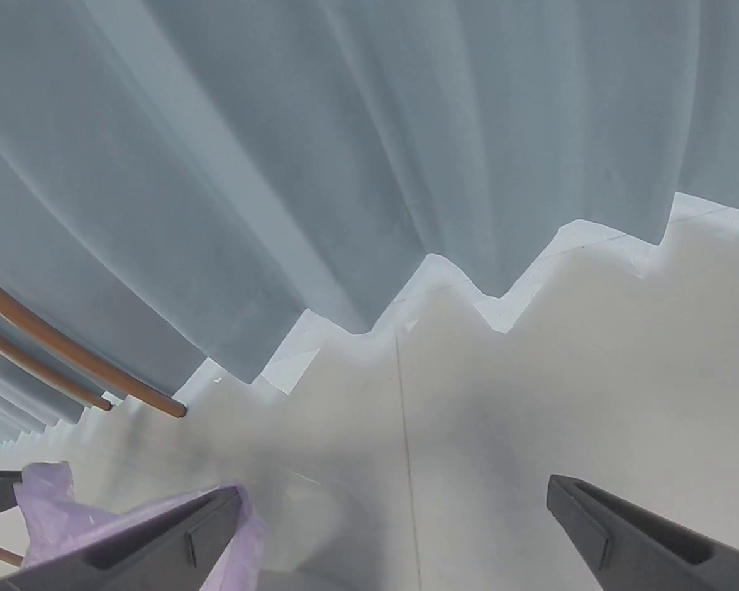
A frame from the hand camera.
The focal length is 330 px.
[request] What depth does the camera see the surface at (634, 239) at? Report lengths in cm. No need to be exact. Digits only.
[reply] 33
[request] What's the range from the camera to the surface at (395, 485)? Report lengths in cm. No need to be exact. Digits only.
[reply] 30
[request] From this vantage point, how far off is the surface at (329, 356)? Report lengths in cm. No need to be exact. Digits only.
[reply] 45
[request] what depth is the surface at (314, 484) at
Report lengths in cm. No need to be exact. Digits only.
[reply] 34
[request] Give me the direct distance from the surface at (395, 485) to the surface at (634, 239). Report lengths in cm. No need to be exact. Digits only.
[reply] 41
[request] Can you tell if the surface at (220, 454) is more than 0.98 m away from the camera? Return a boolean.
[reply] false
